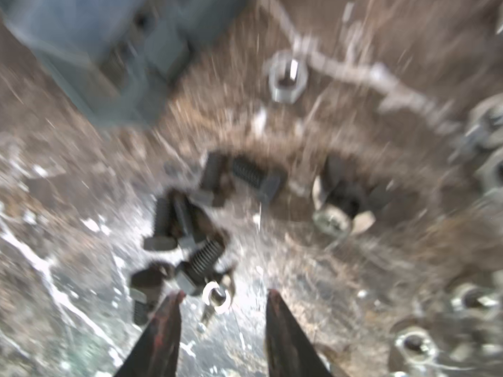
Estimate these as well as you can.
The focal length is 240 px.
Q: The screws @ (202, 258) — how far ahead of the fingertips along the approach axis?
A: Estimated 5.0 centimeters.
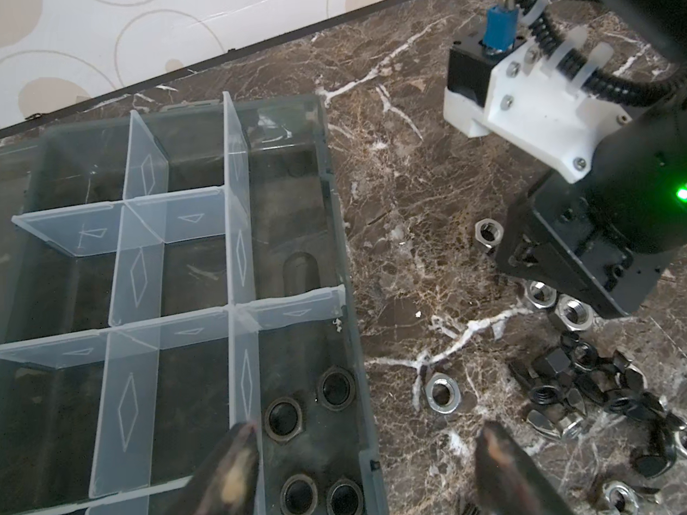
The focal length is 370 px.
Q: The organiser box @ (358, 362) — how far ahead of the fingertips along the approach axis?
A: Estimated 8.4 centimeters.
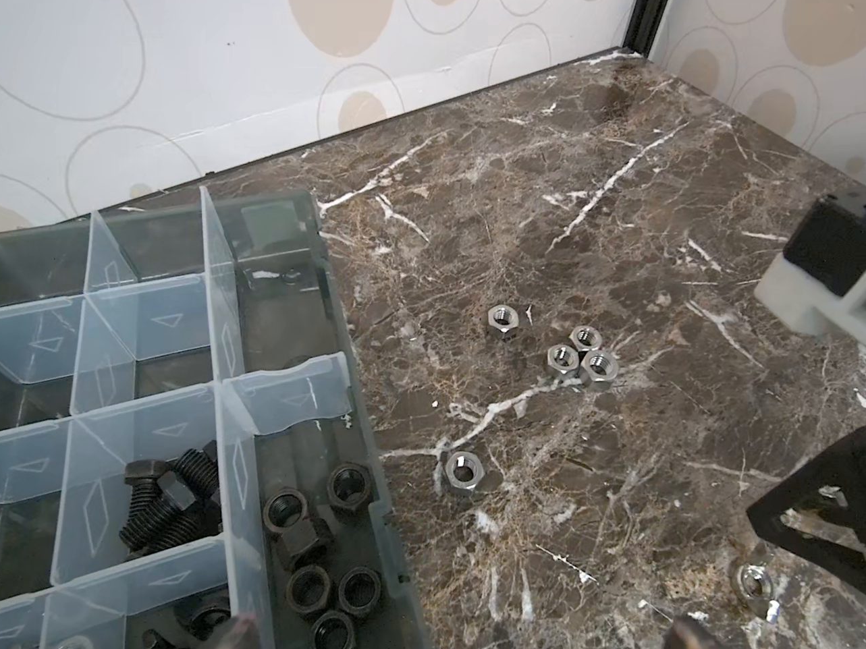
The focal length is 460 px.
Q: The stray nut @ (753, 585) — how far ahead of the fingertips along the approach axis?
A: Estimated 11.1 centimeters.
